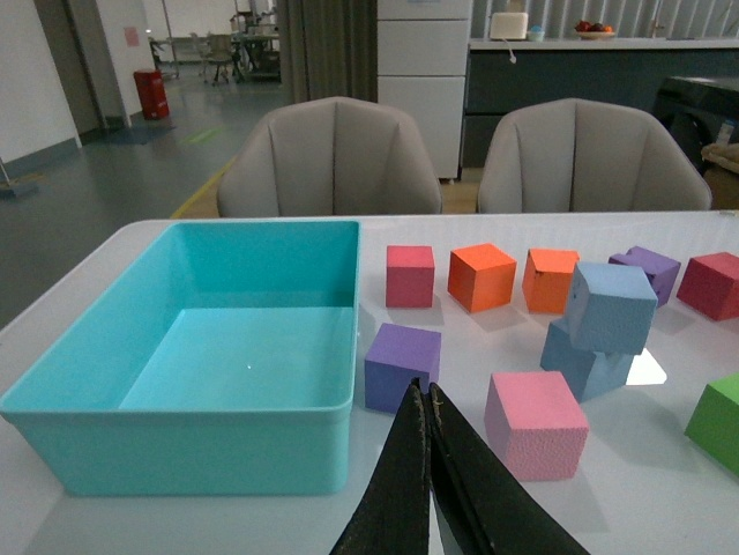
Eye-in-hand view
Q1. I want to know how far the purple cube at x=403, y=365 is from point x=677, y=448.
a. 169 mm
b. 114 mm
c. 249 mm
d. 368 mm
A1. c

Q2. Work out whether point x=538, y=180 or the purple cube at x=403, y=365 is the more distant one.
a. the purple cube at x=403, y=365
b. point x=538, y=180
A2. b

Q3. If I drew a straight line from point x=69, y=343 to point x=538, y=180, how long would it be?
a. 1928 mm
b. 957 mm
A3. b

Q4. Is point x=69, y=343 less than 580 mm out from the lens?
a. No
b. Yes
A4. b

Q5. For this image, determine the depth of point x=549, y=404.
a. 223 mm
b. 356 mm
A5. b

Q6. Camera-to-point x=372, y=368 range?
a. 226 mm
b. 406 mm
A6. b

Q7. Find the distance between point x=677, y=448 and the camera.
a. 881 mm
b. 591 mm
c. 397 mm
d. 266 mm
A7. c

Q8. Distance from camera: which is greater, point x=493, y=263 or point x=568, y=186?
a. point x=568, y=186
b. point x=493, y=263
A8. a

